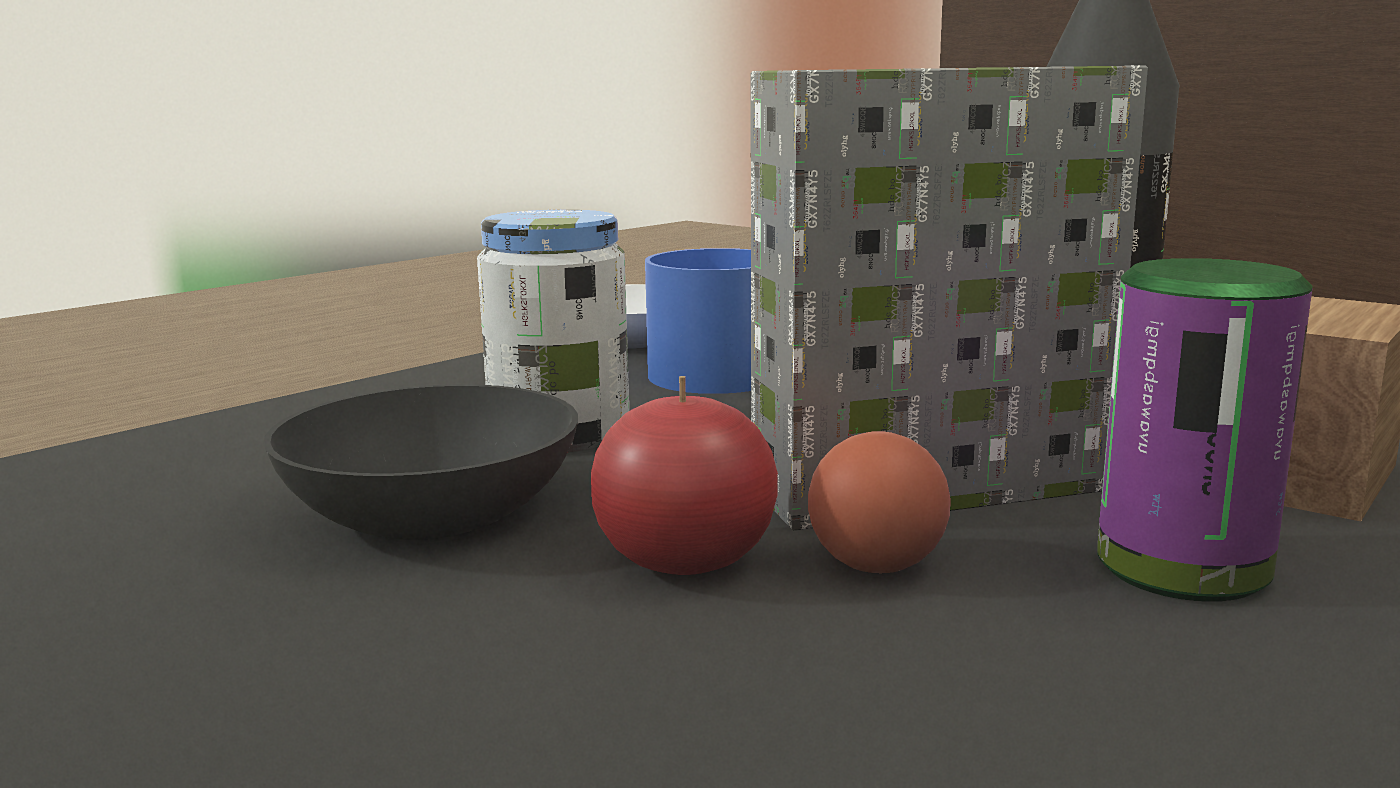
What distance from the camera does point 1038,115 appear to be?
1.598 feet

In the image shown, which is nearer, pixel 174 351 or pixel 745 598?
pixel 745 598

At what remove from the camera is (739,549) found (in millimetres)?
445

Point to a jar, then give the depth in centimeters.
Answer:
(557, 312), 58.9 centimeters

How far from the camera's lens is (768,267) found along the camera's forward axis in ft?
1.66

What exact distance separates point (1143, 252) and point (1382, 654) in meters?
0.29

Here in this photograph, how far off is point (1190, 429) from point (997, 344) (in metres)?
0.11

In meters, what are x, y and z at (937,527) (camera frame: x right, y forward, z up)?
(0.092, 0.442, -0.052)

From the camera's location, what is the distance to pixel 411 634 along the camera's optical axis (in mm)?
417

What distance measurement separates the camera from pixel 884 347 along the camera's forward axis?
1.624ft

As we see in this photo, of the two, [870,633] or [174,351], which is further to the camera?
[174,351]

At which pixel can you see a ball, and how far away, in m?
(879, 502), 0.433 m

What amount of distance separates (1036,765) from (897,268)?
224 millimetres

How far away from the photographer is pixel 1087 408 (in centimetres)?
53.3

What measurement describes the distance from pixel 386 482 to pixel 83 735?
139 mm

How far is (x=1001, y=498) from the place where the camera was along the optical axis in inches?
20.95

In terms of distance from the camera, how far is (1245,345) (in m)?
0.40

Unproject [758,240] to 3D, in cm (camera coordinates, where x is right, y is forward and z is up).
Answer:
(2.6, 51.5, 6.9)

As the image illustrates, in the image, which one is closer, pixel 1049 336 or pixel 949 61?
pixel 1049 336
